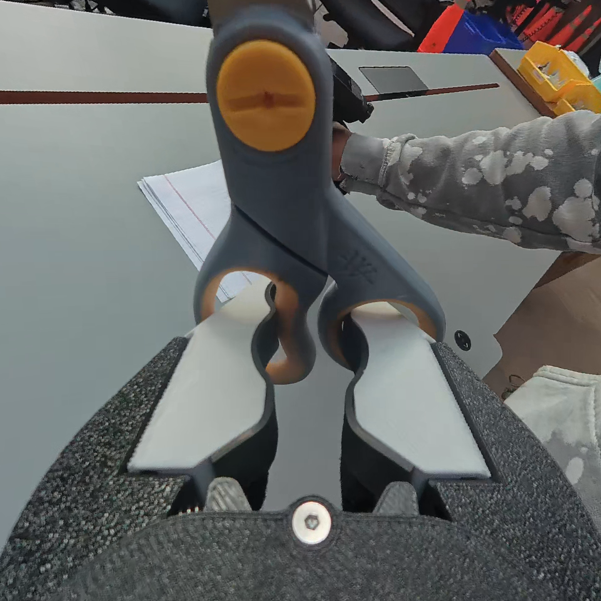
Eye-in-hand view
The depth of the point at <410, 492> is 2.3 inches.
Measured point to point, the point at <19, 288> and the point at <410, 492> are 15.0 inches apart.
Comparing how far the point at <19, 288> and the point at <199, 488> are from the camera, the farther is the point at <19, 288>.
Measured from the camera, the point at <88, 400> is 11.8 inches away.
In camera coordinates, the point at <462, 91> has a depth of 43.3 inches.
Between the point at <527, 304> and the point at <199, 488>, the distance is 95.9 inches.
The range from the camera to the point at <591, 201> is 12.1 inches.
